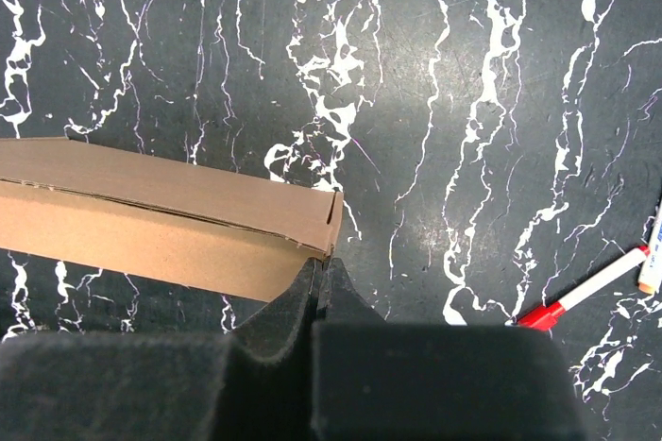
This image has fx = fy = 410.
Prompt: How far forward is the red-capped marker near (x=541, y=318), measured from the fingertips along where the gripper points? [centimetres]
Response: about 5.3 centimetres

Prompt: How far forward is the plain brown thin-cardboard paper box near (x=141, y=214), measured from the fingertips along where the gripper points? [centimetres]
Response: about 2.2 centimetres

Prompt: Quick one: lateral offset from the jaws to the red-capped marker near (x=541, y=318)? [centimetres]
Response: 15.6 centimetres right

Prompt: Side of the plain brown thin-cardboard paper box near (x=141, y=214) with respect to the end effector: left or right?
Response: left

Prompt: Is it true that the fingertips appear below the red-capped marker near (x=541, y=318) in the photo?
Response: no

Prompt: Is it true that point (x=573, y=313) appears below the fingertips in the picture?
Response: yes

